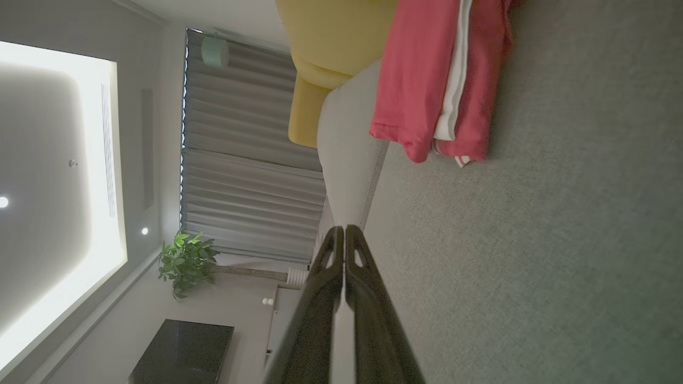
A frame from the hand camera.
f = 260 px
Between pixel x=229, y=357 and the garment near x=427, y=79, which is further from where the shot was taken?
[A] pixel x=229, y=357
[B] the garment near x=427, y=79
A
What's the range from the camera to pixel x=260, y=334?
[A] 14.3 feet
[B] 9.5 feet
B
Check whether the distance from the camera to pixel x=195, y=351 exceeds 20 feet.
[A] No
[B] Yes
A
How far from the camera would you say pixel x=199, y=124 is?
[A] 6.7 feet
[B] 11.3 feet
B
